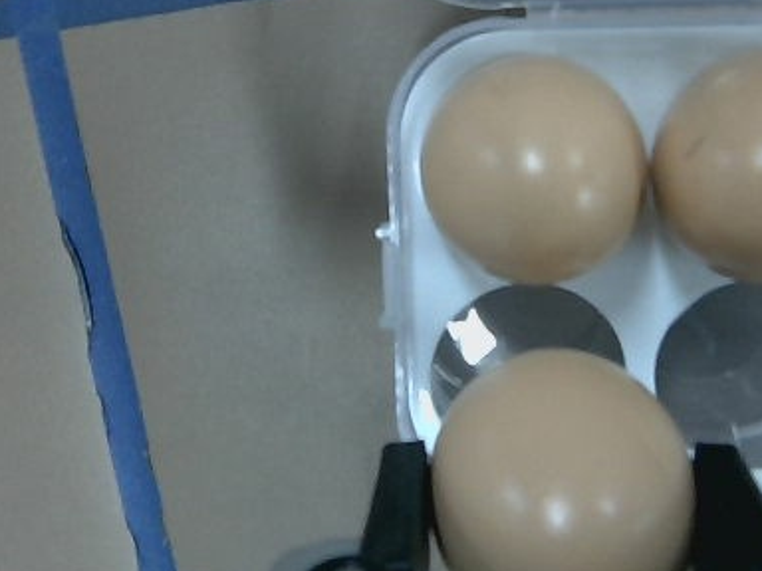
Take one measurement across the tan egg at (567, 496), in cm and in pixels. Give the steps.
Physical size ≈ 3.9 cm
Edges: (433, 496), (693, 496)
Size in the image = 693 - 433 = 260 px
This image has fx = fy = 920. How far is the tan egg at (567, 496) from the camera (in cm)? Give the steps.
Depth = focal length × physical size / size in the image = 920 × 3.9 / 260 = 13.8 cm
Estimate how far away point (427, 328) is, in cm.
18.8
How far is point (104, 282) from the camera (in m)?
0.22
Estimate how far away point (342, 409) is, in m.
0.23
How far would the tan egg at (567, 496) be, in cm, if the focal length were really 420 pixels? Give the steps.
Depth = focal length × physical size / size in the image = 420 × 3.9 / 260 = 6.3 cm
